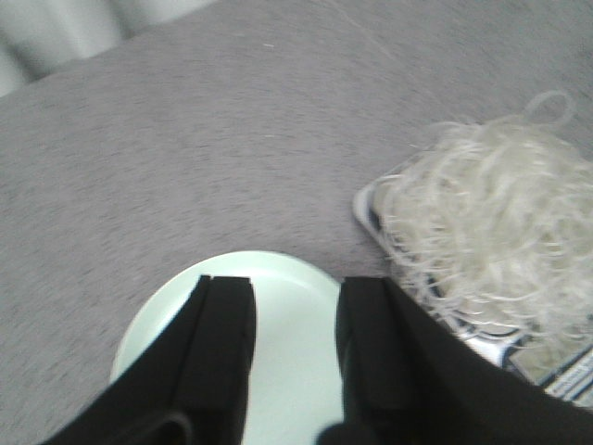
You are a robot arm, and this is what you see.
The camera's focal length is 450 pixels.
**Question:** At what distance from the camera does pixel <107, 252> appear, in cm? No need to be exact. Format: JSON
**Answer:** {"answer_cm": 38}

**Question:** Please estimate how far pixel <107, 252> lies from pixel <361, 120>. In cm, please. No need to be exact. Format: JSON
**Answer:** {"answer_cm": 26}

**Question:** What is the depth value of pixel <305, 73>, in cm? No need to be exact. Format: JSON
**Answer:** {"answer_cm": 47}

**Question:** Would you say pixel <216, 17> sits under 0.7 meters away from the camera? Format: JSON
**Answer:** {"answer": true}

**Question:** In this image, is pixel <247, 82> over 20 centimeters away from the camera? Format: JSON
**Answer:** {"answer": true}

